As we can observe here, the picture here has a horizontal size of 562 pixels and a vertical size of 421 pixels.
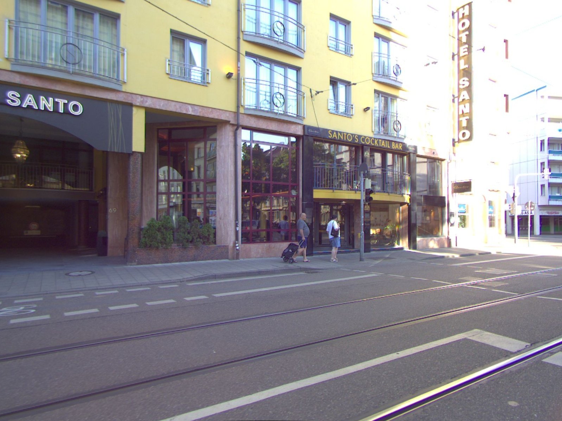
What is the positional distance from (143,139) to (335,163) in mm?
8451

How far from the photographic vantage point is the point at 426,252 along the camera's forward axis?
15.6 metres

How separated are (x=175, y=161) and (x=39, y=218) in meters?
15.5

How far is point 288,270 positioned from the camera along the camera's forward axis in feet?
34.5

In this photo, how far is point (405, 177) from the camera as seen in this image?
18.5m

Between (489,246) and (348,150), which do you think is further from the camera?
(489,246)

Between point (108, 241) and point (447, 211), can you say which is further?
point (447, 211)

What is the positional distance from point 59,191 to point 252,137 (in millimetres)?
9181

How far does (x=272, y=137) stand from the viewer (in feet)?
55.1

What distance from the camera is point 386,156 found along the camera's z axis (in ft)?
60.3

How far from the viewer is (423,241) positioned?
762 inches

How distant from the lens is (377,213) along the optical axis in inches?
903

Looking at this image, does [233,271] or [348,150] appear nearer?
[233,271]

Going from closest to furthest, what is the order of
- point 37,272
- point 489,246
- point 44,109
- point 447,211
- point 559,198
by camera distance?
point 37,272 < point 44,109 < point 489,246 < point 447,211 < point 559,198

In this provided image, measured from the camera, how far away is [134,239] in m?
10.9

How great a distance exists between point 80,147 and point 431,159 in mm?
18791

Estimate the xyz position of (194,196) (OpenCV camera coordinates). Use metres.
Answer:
(-5.10, -0.80, 20.11)

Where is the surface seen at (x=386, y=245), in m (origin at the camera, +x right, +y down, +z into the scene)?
(5.31, 1.70, 17.67)

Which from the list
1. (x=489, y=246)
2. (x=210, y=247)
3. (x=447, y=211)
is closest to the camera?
(x=210, y=247)

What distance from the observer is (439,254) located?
15599 mm

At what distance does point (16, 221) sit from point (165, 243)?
21597mm

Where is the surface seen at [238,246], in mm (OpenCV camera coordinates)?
(-1606, 1305, 12957)

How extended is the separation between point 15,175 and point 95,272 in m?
8.83
